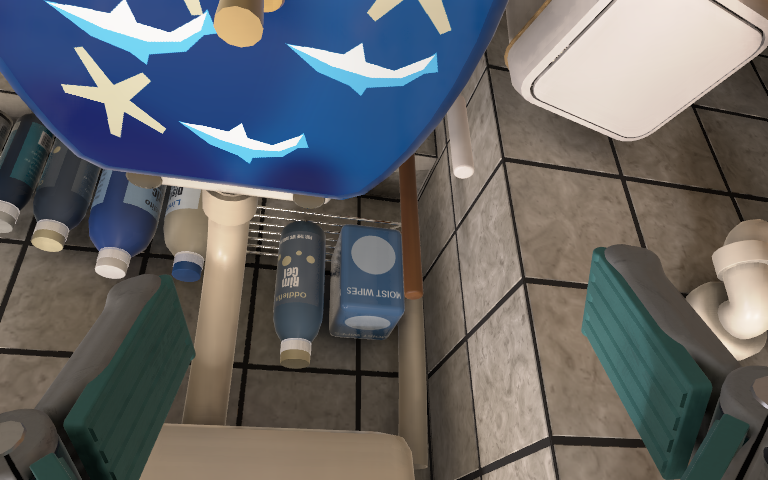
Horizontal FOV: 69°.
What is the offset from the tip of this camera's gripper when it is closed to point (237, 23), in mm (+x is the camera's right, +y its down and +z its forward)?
(-66, -111, 115)

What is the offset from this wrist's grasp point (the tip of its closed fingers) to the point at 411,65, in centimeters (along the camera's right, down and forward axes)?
(1.9, -13.7, 26.0)

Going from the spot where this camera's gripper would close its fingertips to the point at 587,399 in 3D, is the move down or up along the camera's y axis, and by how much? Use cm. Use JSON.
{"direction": "down", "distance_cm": 12.7}

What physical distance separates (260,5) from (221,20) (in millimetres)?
20

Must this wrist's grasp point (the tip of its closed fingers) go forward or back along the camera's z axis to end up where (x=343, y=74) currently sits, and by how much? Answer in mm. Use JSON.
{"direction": "forward", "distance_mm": 265}

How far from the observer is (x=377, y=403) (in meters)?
0.763

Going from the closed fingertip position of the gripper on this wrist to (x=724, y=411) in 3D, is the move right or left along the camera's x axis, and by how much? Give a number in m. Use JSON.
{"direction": "right", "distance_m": 0.054}

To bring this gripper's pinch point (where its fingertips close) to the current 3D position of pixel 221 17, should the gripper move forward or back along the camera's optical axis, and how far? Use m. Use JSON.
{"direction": "forward", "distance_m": 0.113}

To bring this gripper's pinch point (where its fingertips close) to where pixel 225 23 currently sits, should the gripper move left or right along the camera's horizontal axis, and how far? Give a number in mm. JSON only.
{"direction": "left", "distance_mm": 71}

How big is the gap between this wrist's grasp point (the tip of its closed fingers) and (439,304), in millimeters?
657

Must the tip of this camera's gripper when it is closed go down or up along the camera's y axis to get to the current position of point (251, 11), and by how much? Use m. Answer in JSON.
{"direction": "up", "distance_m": 0.115}

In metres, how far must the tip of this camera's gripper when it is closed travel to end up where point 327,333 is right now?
0.677

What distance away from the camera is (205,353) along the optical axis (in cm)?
62.8

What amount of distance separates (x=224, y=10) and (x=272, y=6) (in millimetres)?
55

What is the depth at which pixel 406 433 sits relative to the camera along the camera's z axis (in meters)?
0.678

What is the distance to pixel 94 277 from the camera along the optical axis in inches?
29.82

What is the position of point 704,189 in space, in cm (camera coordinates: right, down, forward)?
(39.3, -6.2, 68.9)

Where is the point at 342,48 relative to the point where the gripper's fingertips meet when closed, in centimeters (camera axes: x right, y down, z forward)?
(-2.8, -14.5, 24.6)

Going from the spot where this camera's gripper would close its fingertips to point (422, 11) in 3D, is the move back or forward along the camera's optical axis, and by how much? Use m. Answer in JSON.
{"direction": "forward", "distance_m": 0.223}

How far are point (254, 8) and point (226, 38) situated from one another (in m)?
0.020
